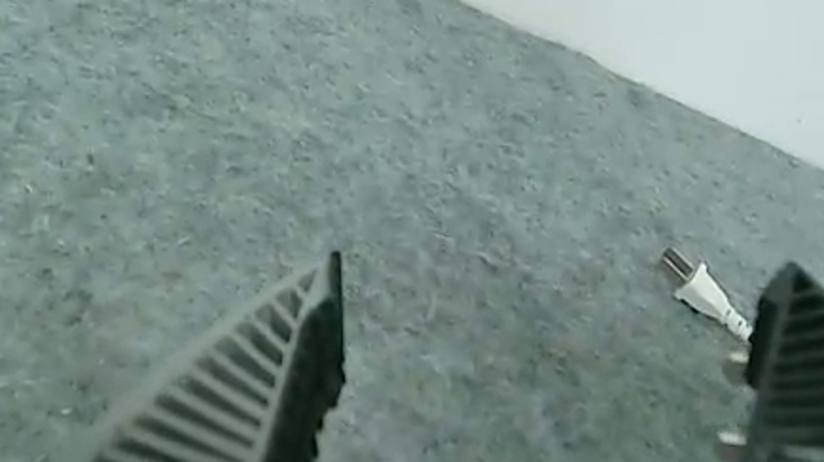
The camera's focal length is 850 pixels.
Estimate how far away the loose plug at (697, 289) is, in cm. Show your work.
True size ≈ 4.9 cm
Edges: (667, 249), (729, 332)
Apparent size = √((729 - 667)² + (332 - 249)²) = 104 px
Depth = focal length × true size / apparent size = 850 × 4.9 / 104 = 40.0 cm
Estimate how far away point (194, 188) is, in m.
0.276
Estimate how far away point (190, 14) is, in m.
0.338
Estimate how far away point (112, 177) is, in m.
0.261
